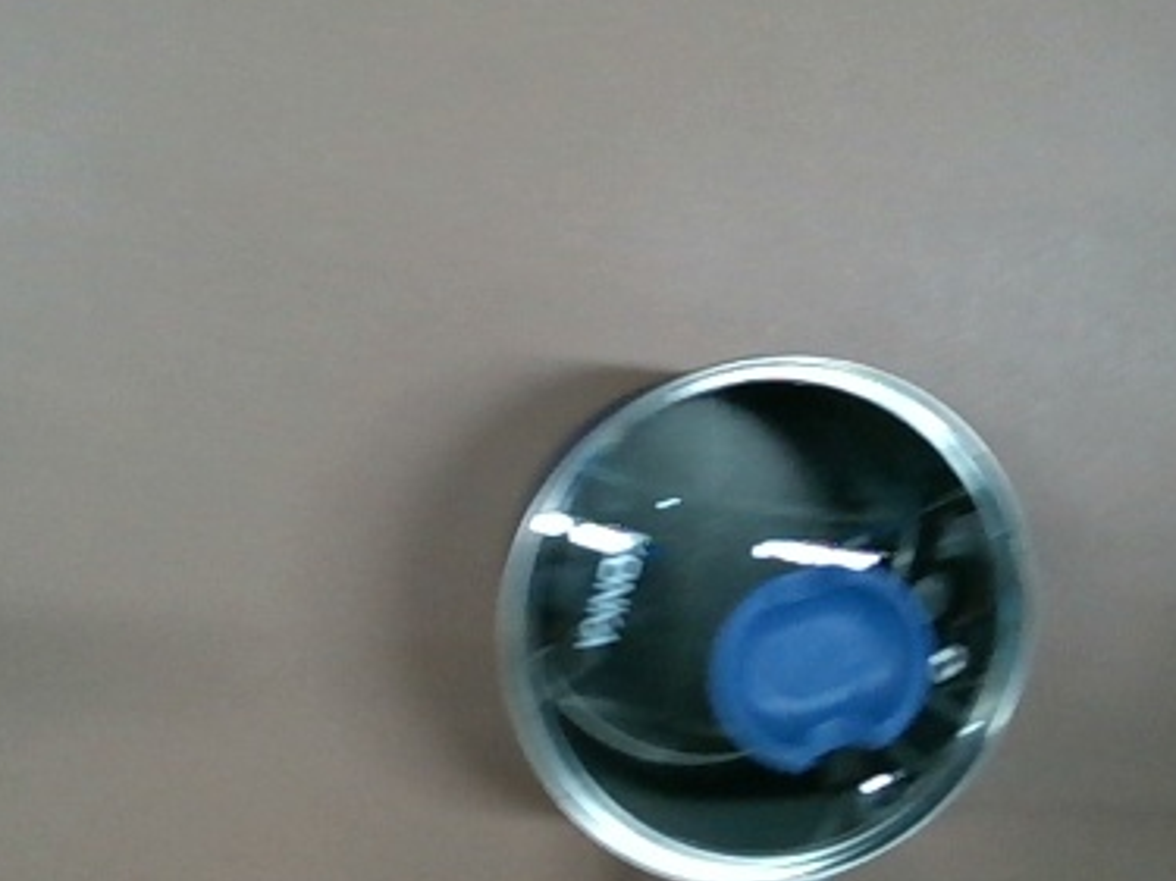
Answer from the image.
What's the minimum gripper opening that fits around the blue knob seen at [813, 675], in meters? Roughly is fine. My estimate is 0.06 m.
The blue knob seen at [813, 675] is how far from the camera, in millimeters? 335 mm from the camera.
